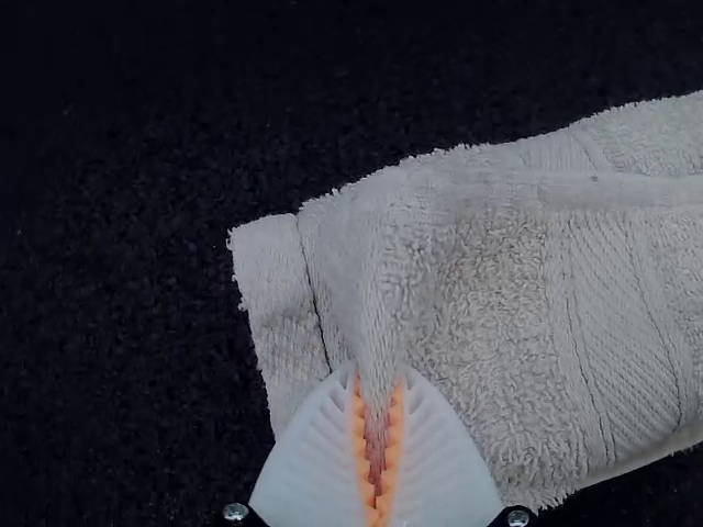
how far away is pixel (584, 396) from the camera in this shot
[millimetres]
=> 133 mm.
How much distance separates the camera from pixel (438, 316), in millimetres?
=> 139 mm.
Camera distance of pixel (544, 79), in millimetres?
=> 176 mm.
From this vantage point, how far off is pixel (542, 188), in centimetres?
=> 14.6 cm.
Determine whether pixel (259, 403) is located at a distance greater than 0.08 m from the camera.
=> Yes.
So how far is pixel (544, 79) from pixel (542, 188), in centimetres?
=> 5.1 cm.
